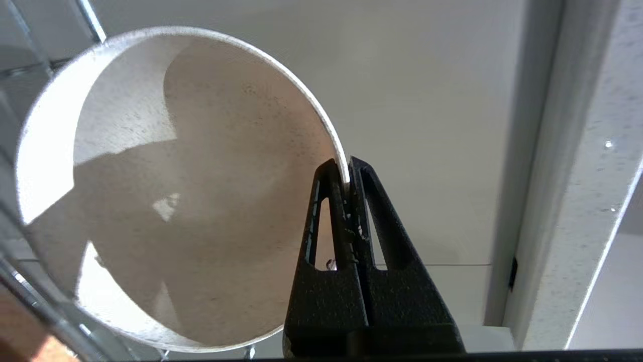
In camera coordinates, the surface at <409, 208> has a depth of 30.1 cm.
